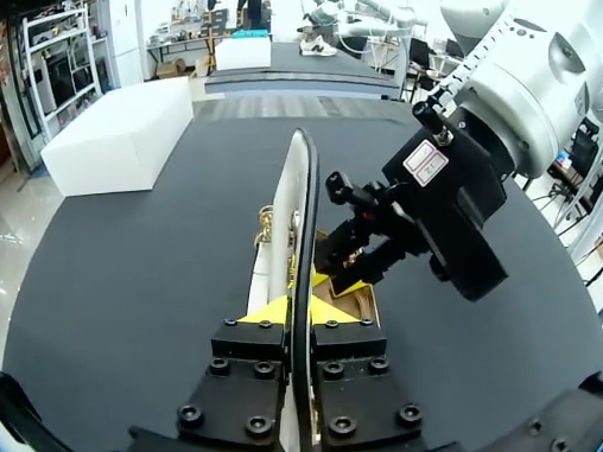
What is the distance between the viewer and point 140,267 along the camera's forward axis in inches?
13.49

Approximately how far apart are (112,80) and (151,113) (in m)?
4.487

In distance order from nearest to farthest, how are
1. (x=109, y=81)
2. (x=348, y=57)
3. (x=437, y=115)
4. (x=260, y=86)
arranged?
(x=437, y=115) < (x=260, y=86) < (x=348, y=57) < (x=109, y=81)

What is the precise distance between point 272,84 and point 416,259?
1057mm

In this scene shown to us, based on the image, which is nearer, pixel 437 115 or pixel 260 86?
pixel 437 115

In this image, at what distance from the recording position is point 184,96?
2.030 feet

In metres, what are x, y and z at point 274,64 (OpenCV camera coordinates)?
(-0.164, -0.998, 1.324)

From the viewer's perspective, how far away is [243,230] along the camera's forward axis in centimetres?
41.2

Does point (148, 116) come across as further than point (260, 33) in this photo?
No

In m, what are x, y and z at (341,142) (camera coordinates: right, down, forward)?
(0.106, -0.219, 0.636)

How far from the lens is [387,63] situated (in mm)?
4077

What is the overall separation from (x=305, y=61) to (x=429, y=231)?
1.739m

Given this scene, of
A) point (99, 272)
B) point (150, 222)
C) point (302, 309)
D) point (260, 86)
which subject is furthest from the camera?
point (260, 86)

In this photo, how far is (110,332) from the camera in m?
0.260

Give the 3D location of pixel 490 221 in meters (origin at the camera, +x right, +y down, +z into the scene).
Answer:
(0.439, -0.003, 0.462)

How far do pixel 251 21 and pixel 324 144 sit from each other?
4831mm

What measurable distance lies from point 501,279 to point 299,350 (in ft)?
0.432

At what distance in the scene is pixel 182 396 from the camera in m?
0.226

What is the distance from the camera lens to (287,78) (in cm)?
108.7

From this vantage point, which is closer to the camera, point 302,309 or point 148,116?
point 302,309

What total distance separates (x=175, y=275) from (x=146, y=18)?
19.497ft

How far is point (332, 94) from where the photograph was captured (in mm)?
1159

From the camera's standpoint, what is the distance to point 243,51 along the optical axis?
3.946ft
